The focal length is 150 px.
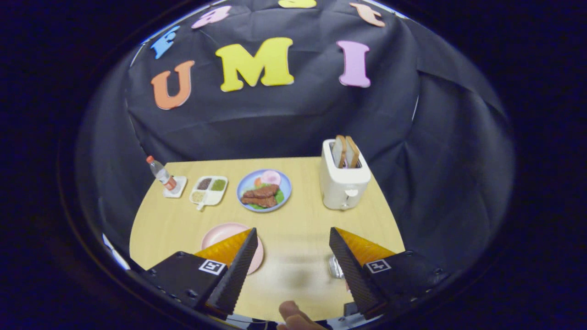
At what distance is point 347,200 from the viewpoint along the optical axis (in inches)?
16.99

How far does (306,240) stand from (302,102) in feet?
2.139

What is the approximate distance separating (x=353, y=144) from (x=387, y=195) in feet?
2.757

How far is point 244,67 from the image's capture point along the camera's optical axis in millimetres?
476

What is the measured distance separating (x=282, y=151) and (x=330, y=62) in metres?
0.603

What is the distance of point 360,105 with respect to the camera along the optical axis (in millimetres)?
649

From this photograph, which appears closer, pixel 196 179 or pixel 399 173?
pixel 196 179

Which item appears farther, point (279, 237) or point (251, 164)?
point (251, 164)

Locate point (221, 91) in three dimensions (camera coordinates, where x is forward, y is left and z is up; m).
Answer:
(0.543, 0.362, 0.420)

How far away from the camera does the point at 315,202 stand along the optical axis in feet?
1.711

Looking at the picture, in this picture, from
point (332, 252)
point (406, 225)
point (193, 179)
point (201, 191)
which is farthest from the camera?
point (406, 225)

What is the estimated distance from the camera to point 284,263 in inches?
13.27

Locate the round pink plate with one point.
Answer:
[224, 236]

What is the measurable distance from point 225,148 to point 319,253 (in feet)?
2.471

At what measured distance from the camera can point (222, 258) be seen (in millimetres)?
74

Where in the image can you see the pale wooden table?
[302, 215]

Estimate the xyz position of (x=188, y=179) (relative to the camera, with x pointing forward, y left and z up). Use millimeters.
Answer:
(582, 541, -67)

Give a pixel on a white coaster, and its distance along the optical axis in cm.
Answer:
(175,193), 48.9 cm

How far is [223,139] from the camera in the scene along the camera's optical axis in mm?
727

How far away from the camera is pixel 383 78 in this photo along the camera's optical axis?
52.1 cm
